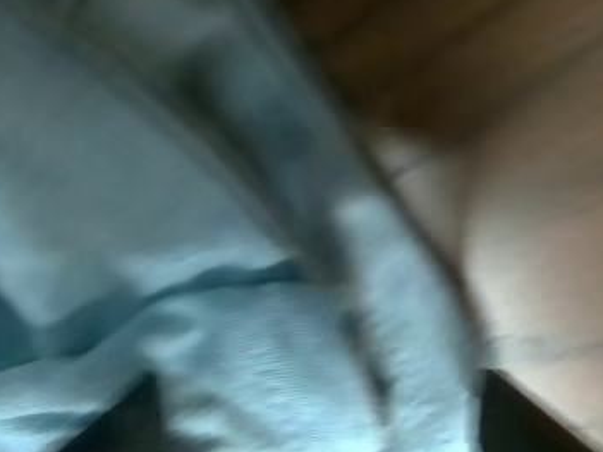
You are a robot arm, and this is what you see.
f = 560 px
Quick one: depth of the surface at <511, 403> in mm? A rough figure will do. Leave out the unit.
79
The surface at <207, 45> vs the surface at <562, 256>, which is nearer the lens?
surface at <207, 45>
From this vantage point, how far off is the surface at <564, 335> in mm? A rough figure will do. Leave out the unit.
110
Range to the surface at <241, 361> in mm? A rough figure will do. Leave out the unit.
100
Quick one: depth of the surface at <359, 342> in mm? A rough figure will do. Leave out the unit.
102
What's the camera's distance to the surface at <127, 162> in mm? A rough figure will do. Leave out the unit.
85
